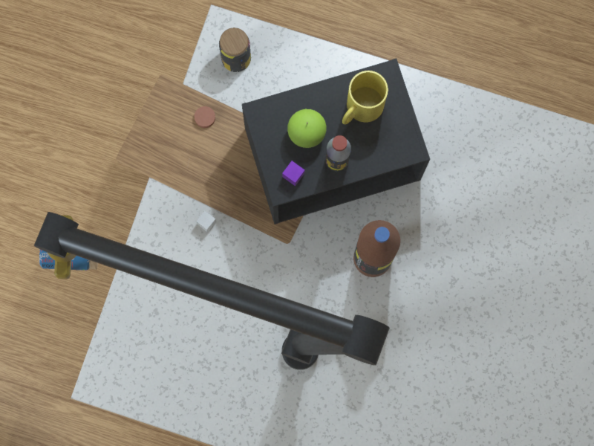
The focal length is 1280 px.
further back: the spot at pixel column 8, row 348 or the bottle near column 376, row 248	The spot at pixel column 8, row 348.
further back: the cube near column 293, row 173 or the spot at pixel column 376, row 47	The spot at pixel column 376, row 47.
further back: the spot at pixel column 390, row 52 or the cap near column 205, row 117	The spot at pixel column 390, row 52.
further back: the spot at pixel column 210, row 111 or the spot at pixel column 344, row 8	The spot at pixel column 344, row 8.
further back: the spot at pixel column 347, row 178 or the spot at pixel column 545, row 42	The spot at pixel column 545, row 42.
